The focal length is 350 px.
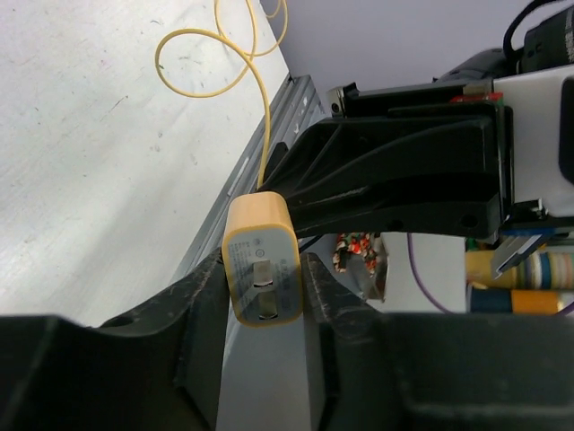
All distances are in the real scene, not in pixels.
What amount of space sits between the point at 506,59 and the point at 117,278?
0.33 m

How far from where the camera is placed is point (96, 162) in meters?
0.30

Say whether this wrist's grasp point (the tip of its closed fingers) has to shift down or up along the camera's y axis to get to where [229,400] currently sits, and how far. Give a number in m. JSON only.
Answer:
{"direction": "down", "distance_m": 0.213}

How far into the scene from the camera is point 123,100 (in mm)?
328

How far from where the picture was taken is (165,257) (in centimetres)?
36.3

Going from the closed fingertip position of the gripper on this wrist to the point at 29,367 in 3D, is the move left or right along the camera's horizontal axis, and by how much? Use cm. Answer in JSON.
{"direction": "left", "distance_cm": 2.1}

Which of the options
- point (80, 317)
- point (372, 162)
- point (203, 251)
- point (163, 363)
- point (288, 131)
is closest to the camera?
point (163, 363)

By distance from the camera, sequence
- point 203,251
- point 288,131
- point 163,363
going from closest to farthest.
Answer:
point 163,363
point 203,251
point 288,131

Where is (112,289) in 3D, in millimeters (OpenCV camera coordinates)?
(-148, 62, 309)

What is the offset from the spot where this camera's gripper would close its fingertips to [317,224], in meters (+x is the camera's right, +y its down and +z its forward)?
(0.024, -0.014, 0.027)

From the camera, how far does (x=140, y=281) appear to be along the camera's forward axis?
335mm

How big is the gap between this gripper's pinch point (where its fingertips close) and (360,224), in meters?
0.05

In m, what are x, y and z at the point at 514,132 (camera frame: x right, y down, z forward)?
(0.094, -0.035, 0.140)

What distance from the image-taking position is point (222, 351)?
12.8 centimetres

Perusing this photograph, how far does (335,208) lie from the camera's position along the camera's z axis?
17.6 cm

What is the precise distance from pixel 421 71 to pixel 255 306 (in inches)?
24.31

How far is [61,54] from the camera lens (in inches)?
10.99

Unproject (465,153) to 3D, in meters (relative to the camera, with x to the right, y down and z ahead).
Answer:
(0.074, -0.026, 0.139)

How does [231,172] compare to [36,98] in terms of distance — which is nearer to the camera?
[36,98]

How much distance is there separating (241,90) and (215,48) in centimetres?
6.5

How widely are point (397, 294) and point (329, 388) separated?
0.81m

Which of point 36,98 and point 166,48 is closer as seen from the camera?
point 36,98

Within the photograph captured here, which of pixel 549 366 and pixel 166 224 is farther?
pixel 166 224

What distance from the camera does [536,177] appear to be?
145 mm

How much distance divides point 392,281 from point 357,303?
0.80 meters

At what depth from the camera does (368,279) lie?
0.80 m

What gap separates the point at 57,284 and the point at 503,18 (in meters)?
0.66
